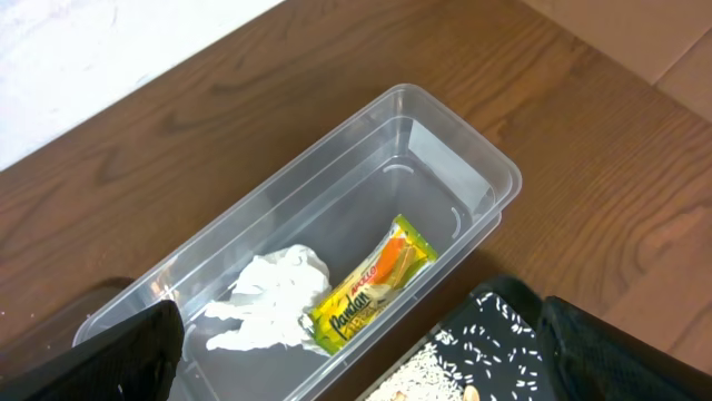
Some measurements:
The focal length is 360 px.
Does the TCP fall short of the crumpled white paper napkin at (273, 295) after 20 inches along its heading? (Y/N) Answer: N
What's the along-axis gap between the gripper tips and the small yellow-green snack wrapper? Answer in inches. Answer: 7.7
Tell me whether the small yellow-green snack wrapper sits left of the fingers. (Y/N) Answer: N
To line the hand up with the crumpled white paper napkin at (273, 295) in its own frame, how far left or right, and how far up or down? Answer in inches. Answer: left by 2.8; down by 5.4
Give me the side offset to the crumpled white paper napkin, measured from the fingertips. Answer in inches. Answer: left by 2.8
